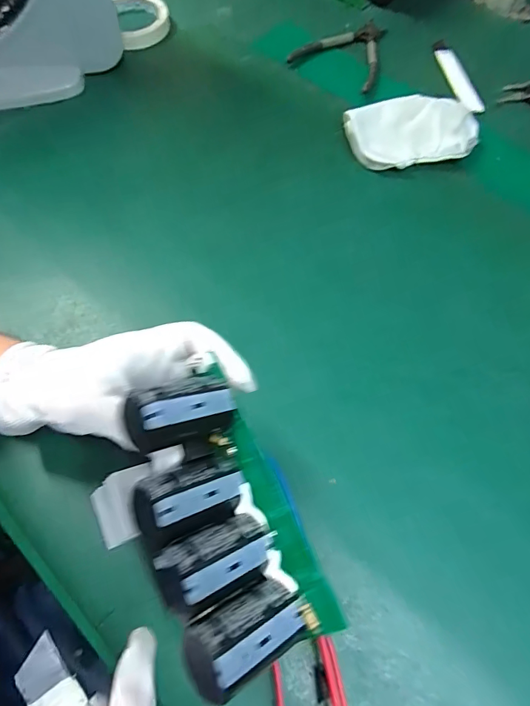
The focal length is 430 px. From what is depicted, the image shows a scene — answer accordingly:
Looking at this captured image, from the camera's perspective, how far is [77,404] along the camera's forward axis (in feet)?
0.830

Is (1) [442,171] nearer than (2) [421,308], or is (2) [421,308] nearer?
(2) [421,308]

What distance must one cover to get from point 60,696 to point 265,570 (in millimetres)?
105

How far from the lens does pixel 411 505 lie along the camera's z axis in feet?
1.034

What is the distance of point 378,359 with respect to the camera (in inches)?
14.35

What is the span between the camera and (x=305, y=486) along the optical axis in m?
0.319

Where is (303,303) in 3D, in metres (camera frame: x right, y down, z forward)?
(0.036, -0.046, 0.398)

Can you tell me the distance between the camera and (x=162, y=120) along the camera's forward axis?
49.0 cm

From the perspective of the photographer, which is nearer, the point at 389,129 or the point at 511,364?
the point at 511,364

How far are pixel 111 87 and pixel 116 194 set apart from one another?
158mm

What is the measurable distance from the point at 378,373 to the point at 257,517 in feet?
0.564

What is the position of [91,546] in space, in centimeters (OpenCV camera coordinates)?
(-11.9, 13.2, 29.4)

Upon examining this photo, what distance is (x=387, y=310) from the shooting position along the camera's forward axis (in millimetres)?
383

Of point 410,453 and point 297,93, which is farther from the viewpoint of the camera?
point 297,93

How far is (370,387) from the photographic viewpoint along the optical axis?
354 millimetres

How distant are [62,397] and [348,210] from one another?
324mm

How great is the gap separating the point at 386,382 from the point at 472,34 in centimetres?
52.6

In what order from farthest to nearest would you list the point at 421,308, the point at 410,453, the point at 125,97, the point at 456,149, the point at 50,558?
1. the point at 125,97
2. the point at 456,149
3. the point at 421,308
4. the point at 410,453
5. the point at 50,558

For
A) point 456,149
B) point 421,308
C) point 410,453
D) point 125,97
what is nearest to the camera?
point 410,453

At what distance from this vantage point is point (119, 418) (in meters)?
0.251

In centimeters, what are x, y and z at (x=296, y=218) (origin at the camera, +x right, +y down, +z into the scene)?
(3.3, -13.8, 44.1)

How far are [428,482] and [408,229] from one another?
0.238 meters

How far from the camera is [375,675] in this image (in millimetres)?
266
